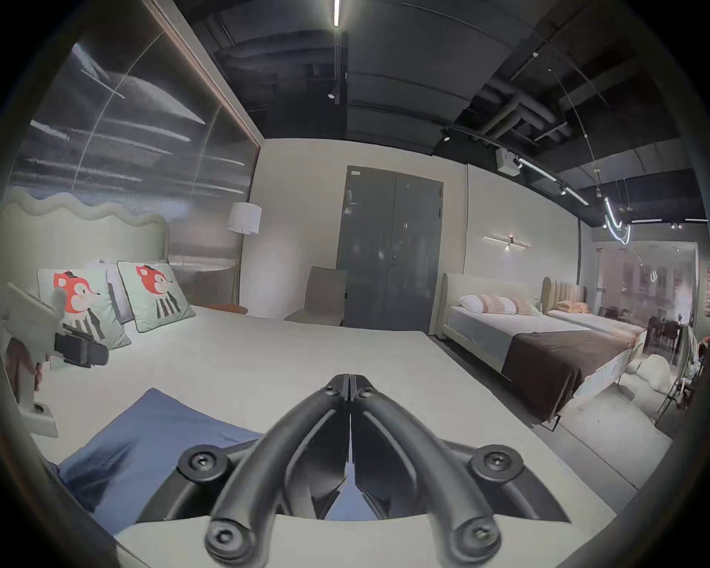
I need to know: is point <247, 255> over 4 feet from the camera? Yes.
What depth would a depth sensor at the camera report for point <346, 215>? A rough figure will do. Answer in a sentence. From the viewpoint of this photo, point <346, 215> is 9 feet away.
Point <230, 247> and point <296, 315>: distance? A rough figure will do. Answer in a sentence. The actual distance between point <230, 247> and point <296, 315> is close to 5 feet.
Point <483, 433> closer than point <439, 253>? Yes.
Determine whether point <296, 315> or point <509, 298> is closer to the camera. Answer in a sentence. Of point <296, 315> and point <509, 298>, the one in front from the camera's view is point <296, 315>.
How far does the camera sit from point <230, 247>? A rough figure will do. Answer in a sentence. Point <230, 247> appears at a camera distance of 8 feet.
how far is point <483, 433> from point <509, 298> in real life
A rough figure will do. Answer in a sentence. The 3D distance between point <509, 298> and point <483, 433> comes to 9 feet.
